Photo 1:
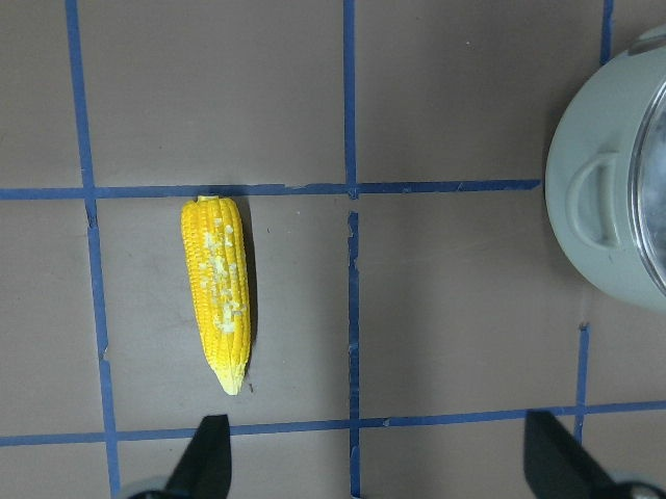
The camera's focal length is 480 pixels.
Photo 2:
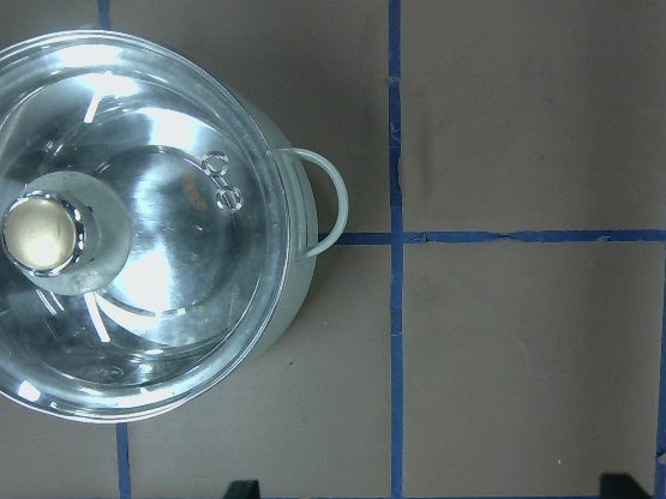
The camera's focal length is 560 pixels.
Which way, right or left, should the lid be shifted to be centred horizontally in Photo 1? Left
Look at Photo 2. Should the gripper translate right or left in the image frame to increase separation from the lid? Right
